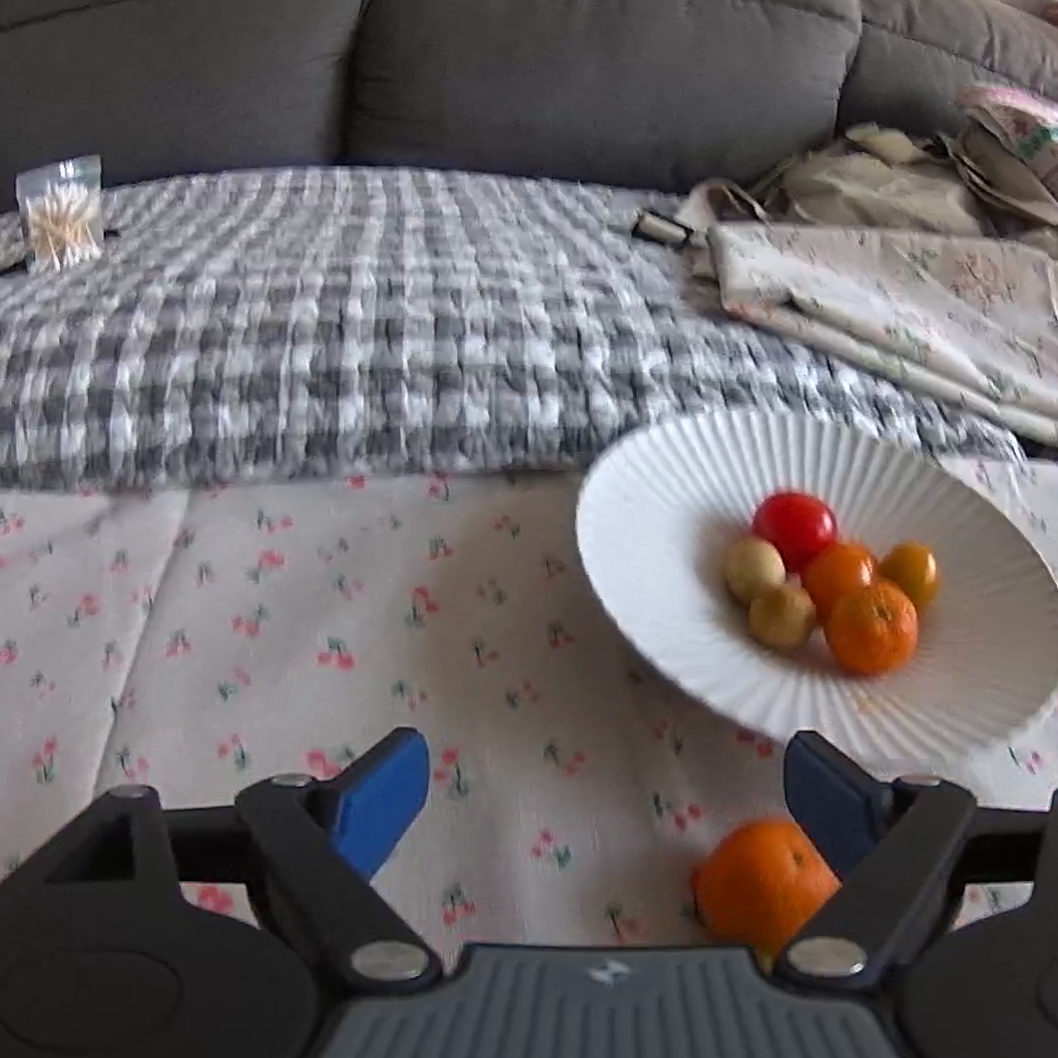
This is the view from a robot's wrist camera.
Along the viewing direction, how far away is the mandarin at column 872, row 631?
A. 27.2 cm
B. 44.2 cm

A

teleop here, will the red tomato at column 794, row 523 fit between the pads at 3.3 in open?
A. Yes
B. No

A

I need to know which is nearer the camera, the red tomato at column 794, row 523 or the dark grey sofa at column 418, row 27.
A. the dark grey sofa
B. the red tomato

B

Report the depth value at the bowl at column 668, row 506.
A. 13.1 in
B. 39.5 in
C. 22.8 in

A

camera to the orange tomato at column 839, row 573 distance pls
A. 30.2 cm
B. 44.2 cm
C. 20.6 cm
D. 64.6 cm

A

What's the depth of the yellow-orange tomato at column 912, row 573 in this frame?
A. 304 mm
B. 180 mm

A

